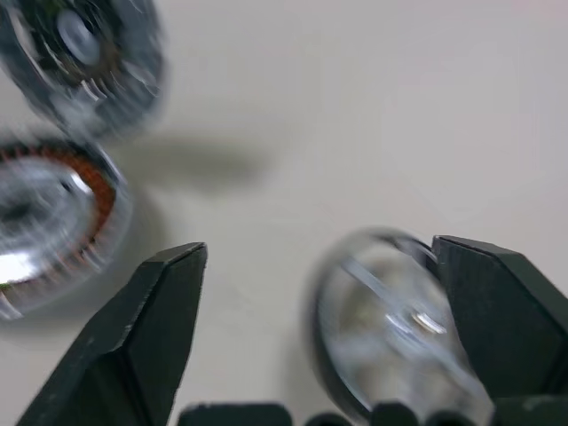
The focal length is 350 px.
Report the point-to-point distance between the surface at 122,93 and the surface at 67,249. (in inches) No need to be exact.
3
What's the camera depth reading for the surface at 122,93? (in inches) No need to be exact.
6
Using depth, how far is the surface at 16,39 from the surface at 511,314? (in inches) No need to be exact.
8
